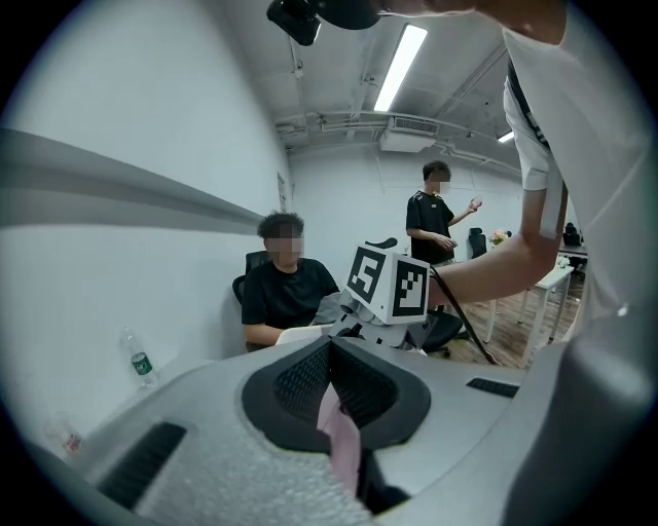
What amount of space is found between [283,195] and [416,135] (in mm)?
2411

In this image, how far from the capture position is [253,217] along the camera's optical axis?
1.257 m

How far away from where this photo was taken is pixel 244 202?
3.225ft

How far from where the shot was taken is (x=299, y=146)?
2.363 m

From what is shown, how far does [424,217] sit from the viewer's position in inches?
46.82

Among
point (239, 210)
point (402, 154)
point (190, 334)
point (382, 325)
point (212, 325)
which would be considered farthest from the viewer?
point (402, 154)

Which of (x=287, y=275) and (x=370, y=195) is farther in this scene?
(x=370, y=195)

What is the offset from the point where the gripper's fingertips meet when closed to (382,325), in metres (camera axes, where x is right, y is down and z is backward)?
(0.050, 0.013, -0.044)

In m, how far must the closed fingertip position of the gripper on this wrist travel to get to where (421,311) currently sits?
0.091

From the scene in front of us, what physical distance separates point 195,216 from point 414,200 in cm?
160.6

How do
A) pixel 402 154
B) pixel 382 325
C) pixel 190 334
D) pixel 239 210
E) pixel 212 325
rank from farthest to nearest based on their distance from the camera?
pixel 402 154 > pixel 239 210 > pixel 212 325 > pixel 190 334 > pixel 382 325

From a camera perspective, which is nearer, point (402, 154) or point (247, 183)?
point (247, 183)

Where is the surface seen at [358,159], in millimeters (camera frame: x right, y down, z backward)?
(551, -1925, -2541)

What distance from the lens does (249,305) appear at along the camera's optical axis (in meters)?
0.701

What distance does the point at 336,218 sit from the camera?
2.677 meters

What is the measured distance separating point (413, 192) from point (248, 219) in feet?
9.532

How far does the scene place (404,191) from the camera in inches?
103.84

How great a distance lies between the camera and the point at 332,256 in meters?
2.747

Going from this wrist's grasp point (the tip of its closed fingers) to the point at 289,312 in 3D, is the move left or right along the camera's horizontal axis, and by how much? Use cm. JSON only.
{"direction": "left", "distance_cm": 20.8}

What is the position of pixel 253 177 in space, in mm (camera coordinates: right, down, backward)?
(-638, -736, -1149)

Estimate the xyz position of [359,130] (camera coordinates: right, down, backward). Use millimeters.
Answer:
(571, -2464, -2341)

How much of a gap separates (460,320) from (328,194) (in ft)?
8.434

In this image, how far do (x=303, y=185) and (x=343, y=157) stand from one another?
91.2 centimetres

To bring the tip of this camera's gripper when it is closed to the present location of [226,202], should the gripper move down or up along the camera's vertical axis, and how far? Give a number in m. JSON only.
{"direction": "up", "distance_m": 0.413}

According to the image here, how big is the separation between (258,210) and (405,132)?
101.81 inches

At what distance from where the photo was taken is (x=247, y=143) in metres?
1.005

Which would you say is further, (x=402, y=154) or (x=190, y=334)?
(x=402, y=154)
